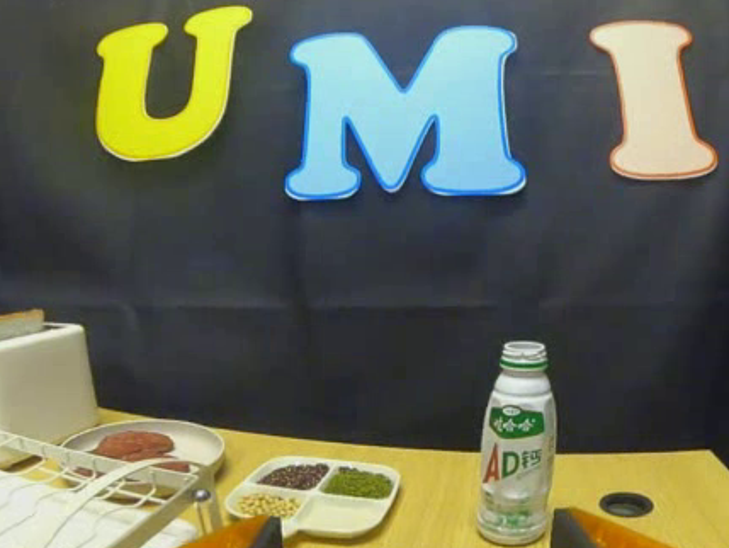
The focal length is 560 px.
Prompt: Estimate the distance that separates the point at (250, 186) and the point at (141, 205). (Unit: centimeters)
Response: 19.1

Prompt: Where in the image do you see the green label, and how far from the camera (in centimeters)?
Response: (519, 445), 41.0 centimeters

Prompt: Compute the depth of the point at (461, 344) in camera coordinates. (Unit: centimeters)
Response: 76.2

